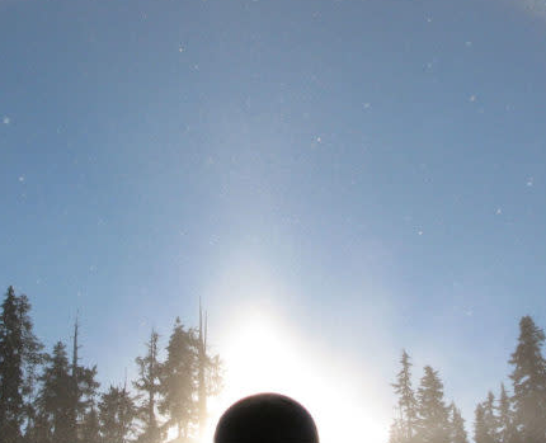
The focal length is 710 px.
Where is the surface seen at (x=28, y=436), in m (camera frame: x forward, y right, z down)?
(39.60, -13.79, 12.15)

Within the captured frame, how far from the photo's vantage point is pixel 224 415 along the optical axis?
3.27m

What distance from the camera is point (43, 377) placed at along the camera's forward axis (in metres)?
46.9

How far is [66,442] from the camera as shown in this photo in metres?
39.0

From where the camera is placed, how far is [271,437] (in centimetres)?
312

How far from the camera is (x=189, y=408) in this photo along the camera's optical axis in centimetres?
4676

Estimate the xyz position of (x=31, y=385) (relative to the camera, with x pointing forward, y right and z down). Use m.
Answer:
(43.59, -15.00, 10.21)

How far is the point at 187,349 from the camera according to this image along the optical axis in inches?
1927

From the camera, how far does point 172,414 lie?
155 feet

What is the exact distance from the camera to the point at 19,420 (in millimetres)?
41350

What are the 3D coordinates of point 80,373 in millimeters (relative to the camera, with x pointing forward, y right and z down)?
(47732, -13057, 10400)

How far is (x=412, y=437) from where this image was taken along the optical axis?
68.3 meters
